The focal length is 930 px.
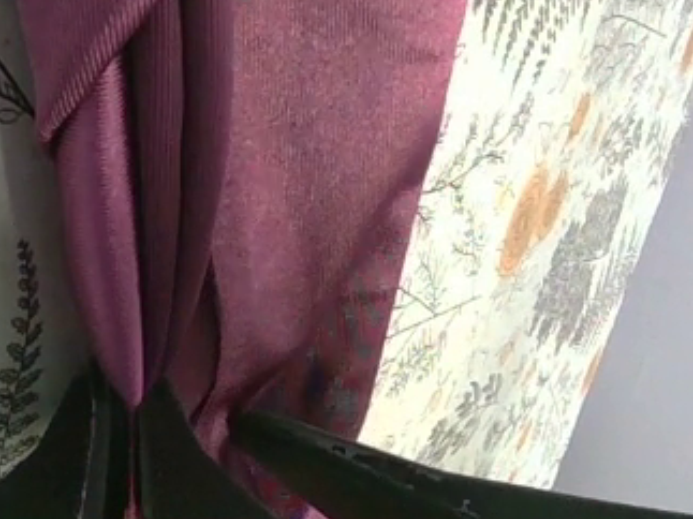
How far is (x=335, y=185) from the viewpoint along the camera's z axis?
175mm

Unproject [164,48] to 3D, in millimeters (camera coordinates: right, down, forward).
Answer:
(-24, -28, 119)

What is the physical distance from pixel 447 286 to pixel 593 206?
0.205 metres

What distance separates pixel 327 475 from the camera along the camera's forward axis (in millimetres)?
180

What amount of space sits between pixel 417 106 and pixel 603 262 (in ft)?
1.395

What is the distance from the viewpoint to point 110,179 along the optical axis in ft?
0.386

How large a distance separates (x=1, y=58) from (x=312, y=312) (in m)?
0.090

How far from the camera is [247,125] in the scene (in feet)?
0.486

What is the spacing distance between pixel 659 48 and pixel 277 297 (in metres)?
0.398

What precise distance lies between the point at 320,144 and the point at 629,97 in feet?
1.140

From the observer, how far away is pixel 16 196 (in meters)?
0.117

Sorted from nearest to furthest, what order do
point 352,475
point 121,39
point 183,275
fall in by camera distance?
point 121,39, point 183,275, point 352,475

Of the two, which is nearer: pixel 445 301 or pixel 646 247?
pixel 445 301

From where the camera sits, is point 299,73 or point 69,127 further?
point 299,73

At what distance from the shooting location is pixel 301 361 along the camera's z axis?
0.188 m

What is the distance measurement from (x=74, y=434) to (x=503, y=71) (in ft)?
0.692

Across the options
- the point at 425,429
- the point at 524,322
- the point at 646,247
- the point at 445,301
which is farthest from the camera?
the point at 646,247

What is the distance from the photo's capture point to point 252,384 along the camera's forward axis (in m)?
0.178

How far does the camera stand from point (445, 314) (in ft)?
1.057

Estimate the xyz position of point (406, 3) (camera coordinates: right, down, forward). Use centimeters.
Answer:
(1.0, -4.6, 17.3)

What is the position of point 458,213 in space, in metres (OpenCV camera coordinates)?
(0.032, -0.014, 0.296)

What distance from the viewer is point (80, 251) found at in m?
0.121
